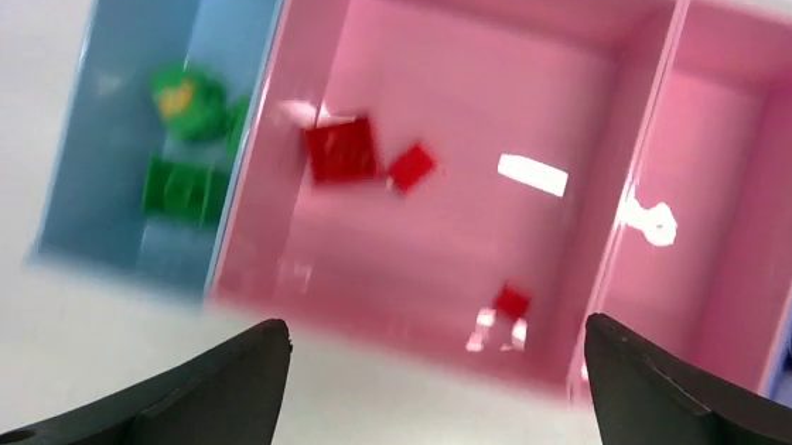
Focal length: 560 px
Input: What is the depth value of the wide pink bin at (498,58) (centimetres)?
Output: 28.2 cm.
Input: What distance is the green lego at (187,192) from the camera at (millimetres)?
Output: Its depth is about 267 mm.
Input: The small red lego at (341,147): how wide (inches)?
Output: roughly 1.2 in
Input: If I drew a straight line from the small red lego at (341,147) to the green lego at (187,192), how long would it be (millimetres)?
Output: Somewhere around 78 mm.
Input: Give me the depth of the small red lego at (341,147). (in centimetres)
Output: I'd say 26.3 cm.
